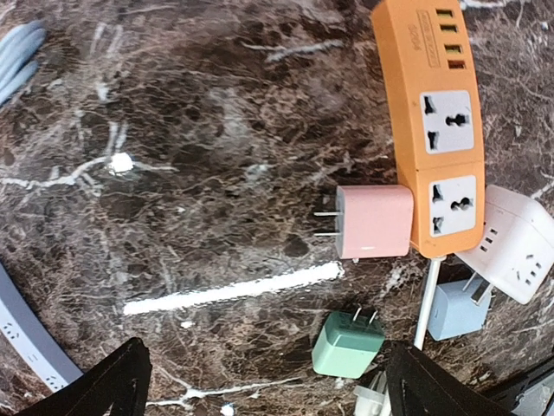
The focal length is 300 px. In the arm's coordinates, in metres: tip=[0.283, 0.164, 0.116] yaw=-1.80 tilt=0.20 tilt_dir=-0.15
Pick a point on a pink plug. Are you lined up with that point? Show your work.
Pink plug: pixel (374, 214)
Going straight down, the gripper lands at: (272, 248)
Gap right in the image ≈ 0.057 m
Gap up in the image ≈ 0.031 m
Image right, in the arm's axes = (cos(yaw), sin(yaw)) = (cos(-1.80), sin(-1.80)) = (-0.227, -0.974)
Image up, in the arm's axes = (-sin(yaw), cos(yaw)) = (0.974, -0.227)
Move = gap right × image right + gap up × image up = 0.057 × (-0.227, -0.974) + 0.031 × (0.974, -0.227) = (0.017, -0.063) m
Goal = tip + move = (0.283, 0.164) + (0.017, -0.063) = (0.300, 0.101) m
Distance to move = √(0.017² + (-0.063)²) = 0.065 m
Lined up (within 0.02 m)? 0.065 ≥ 0.02, so no
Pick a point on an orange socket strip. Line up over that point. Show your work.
Orange socket strip: pixel (426, 56)
Going straight down, the gripper lands at: (272, 248)
Gap right in the image ≈ 0.084 m
Gap up in the image ≈ 0.120 m
Image right, in the arm's axes = (cos(yaw), sin(yaw)) = (cos(-1.80), sin(-1.80)) = (-0.227, -0.974)
Image up, in the arm's axes = (-sin(yaw), cos(yaw)) = (0.974, -0.227)
Move = gap right × image right + gap up × image up = 0.084 × (-0.227, -0.974) + 0.120 × (0.974, -0.227) = (0.098, -0.109) m
Goal = tip + move = (0.283, 0.164) + (0.098, -0.109) = (0.381, 0.055) m
Distance to move = √(0.098² + (-0.109)²) = 0.147 m
Already lined up (within 0.02 m)? 0.147 ≥ 0.02, so no
